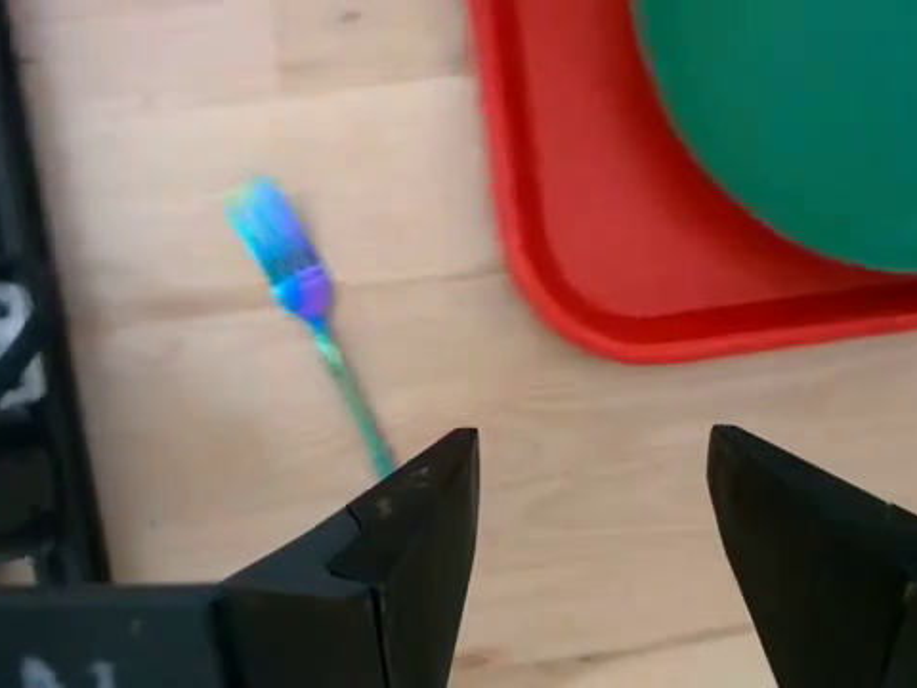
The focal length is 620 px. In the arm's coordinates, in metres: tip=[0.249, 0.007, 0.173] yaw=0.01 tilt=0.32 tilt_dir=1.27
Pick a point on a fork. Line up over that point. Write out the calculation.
Fork: at (268, 228)
Going straight down, the gripper lands at: (519, 373)
Error right in the image ≈ -0.112 m
Error up in the image ≈ 0.066 m
Image right, in the arm's axes = (cos(yaw), sin(yaw)) = (cos(0.01), sin(0.01)) = (1.000, 0.010)
Image up, in the arm's axes = (-sin(yaw), cos(yaw)) = (-0.010, 1.000)
Move = error right × image right + error up × image up = -0.112 × (1.000, 0.010) + 0.066 × (-0.010, 1.000) = (-0.113, 0.065) m
New position = tip + move = (0.249, 0.007) + (-0.113, 0.065) = (0.136, 0.072) m
Distance to move = √((-0.113)² + 0.065²) = 0.130 m
Lined up already (within 0.02 m)? 0.130 ≥ 0.02, so no
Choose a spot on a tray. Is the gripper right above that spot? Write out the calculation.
Tray: at (663, 279)
Going straight down, the gripper lands at: (519, 373)
Error right in the image ≈ 0.069 m
Error up in the image ≈ 0.043 m
Image right, in the arm's axes = (cos(yaw), sin(yaw)) = (cos(0.01), sin(0.01)) = (1.000, 0.010)
Image up, in the arm's axes = (-sin(yaw), cos(yaw)) = (-0.010, 1.000)
Move = error right × image right + error up × image up = 0.069 × (1.000, 0.010) + 0.043 × (-0.010, 1.000) = (0.069, 0.044) m
New position = tip + move = (0.249, 0.007) + (0.069, 0.044) = (0.318, 0.051) m
Distance to move = √(0.069² + 0.044²) = 0.082 m
Lined up (within 0.02 m)? 0.082 ≥ 0.02, so no
